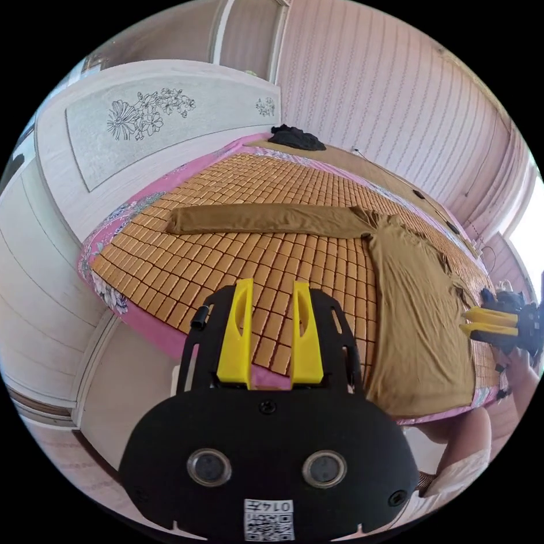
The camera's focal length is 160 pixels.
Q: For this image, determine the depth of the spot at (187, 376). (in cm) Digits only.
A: 5.7
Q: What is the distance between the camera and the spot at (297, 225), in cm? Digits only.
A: 39.4
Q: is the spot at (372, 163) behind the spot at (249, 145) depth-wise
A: Yes.
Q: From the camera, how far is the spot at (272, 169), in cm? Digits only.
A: 60.7
